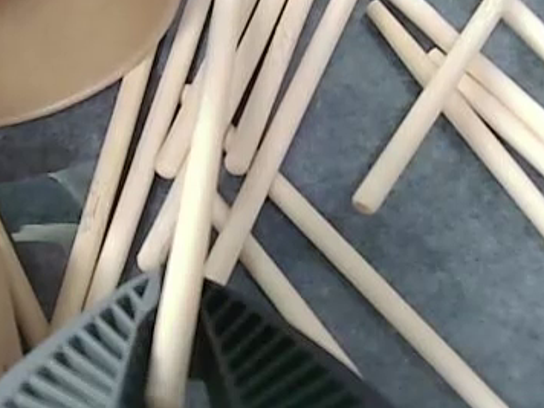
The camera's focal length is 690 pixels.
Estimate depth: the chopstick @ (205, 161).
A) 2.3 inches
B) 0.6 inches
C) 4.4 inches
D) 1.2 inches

C

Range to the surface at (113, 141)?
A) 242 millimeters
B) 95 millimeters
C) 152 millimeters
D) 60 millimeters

C

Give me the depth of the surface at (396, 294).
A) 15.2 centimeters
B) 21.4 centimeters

A

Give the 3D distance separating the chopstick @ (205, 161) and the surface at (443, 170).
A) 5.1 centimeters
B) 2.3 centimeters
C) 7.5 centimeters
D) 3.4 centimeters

C

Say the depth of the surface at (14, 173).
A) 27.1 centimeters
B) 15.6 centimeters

B

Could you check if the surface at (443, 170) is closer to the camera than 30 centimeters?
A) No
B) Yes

B

